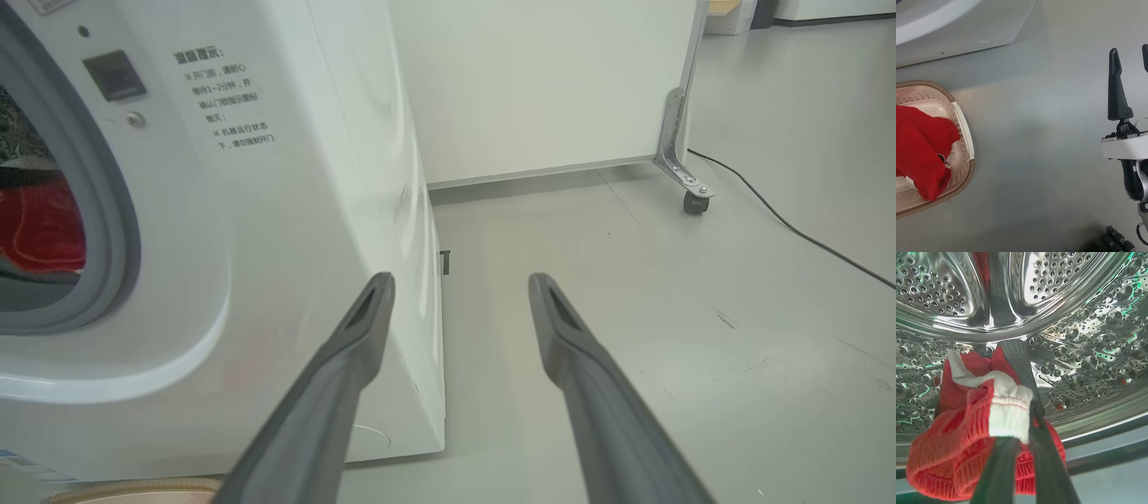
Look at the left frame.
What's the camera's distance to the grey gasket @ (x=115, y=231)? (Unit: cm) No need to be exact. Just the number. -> 20
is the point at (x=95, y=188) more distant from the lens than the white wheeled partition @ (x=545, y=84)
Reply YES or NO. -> NO
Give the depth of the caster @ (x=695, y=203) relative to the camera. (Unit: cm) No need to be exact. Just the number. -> 69
